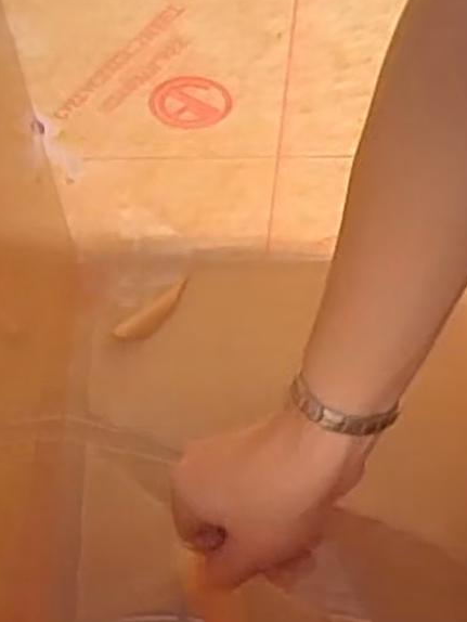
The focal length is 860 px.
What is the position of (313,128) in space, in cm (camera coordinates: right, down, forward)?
(4.6, -10.6, 49.8)

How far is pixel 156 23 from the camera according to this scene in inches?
16.44

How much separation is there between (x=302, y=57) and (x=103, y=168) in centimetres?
15.2

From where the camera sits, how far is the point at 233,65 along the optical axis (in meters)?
0.447

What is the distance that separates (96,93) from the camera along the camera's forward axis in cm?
46.4

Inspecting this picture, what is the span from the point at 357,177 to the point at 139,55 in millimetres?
156

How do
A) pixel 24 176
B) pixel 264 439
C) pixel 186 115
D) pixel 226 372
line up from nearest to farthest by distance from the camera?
pixel 264 439, pixel 186 115, pixel 24 176, pixel 226 372

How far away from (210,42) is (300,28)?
45mm

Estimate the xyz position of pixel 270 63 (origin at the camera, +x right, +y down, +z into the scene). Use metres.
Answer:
(0.019, -0.130, 0.446)

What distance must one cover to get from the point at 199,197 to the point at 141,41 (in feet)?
0.494

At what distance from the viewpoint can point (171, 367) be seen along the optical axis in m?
0.594

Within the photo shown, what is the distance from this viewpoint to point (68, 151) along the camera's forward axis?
0.514 m

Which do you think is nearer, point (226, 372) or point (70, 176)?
point (70, 176)

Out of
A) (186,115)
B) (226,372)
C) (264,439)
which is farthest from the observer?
(226,372)

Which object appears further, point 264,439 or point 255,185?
point 255,185

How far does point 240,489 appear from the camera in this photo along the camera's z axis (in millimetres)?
422

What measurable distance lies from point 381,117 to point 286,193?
9.02 inches

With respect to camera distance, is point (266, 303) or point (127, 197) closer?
point (127, 197)

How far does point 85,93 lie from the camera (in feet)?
1.522

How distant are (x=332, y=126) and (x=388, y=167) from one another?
16.4 centimetres

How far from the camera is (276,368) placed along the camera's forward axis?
603 mm

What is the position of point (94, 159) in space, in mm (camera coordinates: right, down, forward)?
(-85, -93, 520)

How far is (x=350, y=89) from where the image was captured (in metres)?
0.469
